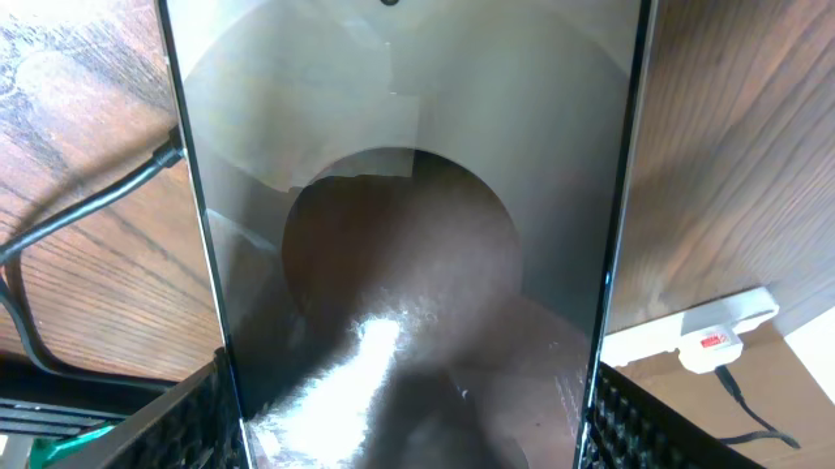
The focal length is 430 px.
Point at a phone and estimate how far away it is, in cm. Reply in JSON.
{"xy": [407, 128], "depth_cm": 7.2}
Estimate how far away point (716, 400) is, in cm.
77.0
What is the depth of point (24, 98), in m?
0.116
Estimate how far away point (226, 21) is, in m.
0.067
